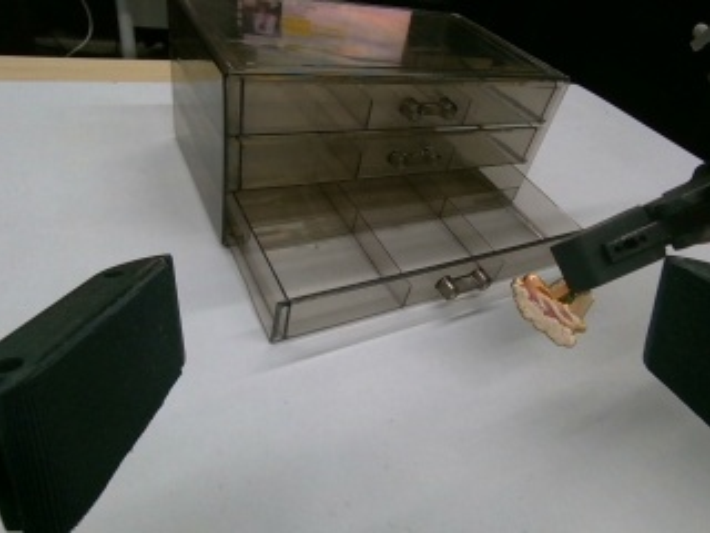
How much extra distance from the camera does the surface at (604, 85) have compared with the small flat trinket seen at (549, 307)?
81.5 cm.
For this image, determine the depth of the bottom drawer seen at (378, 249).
30.6 cm.
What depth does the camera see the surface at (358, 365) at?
23.9 cm.
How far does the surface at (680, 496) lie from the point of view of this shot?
21.7 cm.
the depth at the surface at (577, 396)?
25.0 cm.
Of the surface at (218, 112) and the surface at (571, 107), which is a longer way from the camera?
The surface at (571, 107).
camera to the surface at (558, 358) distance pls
26.8 cm.
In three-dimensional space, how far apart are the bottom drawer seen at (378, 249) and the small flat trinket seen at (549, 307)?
12.6 cm.
